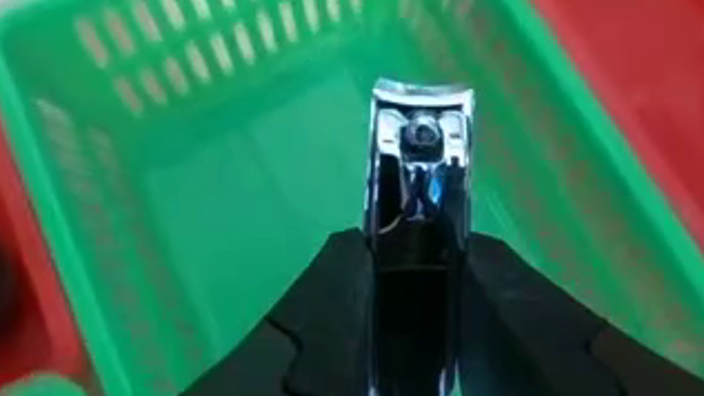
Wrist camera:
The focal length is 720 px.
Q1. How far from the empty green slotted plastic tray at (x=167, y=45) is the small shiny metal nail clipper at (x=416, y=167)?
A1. Approximately 4.2 inches

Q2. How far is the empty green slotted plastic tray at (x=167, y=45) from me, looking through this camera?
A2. Approximately 7.2 inches

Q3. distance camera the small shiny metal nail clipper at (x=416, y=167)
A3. Approximately 3.9 inches

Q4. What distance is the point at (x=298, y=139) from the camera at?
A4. Approximately 8.2 inches

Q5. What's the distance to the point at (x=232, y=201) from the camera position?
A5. Approximately 8.0 inches

